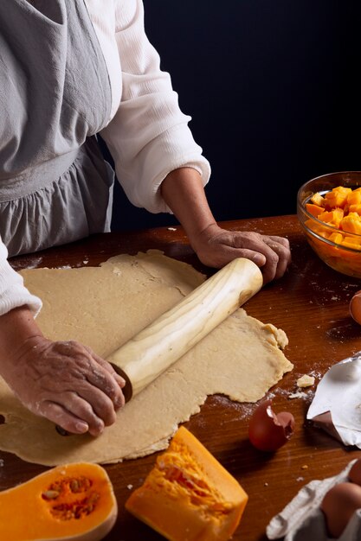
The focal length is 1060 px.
I need the width of the brown eggshell at (270, 428). (in mm) Leave out the unit.

45

Let me check the distance from the brown eggshell at (270, 428) to the rolling pin at (184, 325). (in mm) Leave out the unit.

185

